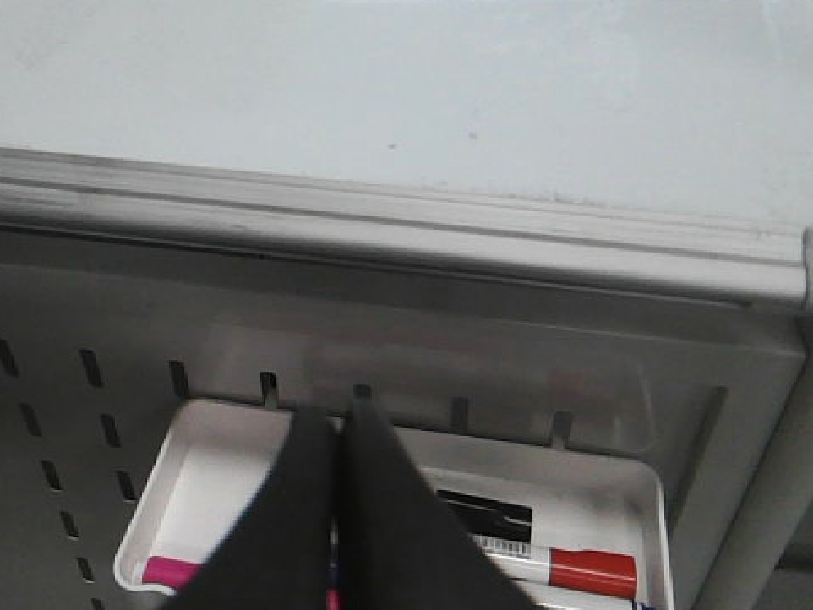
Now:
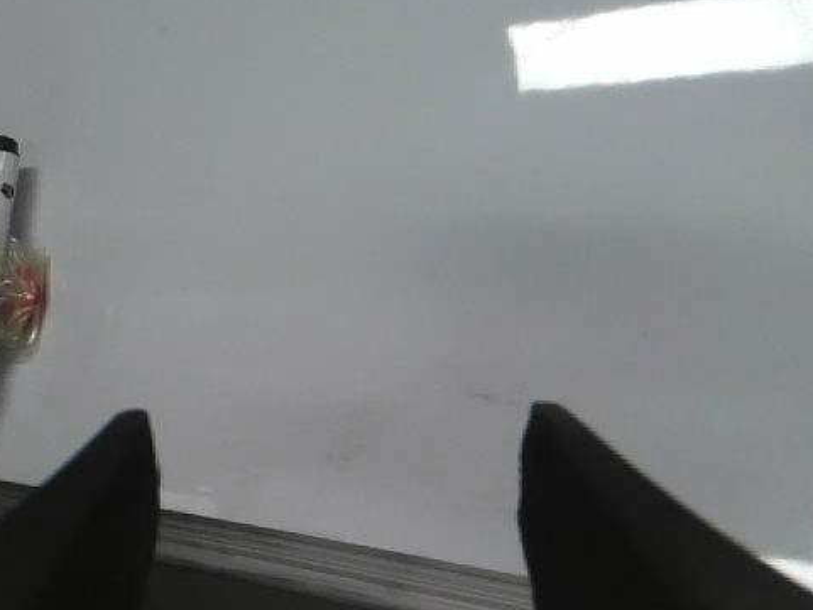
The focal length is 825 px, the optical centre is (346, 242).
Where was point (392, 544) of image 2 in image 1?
[92, 149]
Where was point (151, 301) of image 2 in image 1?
out of view
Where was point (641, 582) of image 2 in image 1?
on the gripper
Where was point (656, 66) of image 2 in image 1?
out of view
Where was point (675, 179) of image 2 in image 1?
out of view
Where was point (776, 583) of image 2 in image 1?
on the gripper
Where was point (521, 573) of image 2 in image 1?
[242, 170]
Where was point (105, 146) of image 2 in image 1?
out of view
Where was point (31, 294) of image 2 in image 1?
out of view
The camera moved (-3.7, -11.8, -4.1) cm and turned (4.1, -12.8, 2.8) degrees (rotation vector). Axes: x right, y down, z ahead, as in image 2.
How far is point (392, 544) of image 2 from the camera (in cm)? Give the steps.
Match in image 1: (92, 149)
Lens distortion: small
Corrected for the turn = (92, 149) rotated by (-4.1, 12.8, -2.8) degrees = (282, 219)
Disparity in y = 219 - 544 = -325 px
Pixels from centre = 219 - 242 = -23 px
Depth = (focal length · move down - pixels from centre · move ahead) / disparity = (825 · (-11.8) - (-23) · (-4.1)) / (-325) = (-9735 - 94.3) / (-325) = -9829.3 / (-325) = 30.2 cm
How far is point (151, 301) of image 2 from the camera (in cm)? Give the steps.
Match in image 1: out of view, so can't triangulate
Depth ≈ 35.8 cm
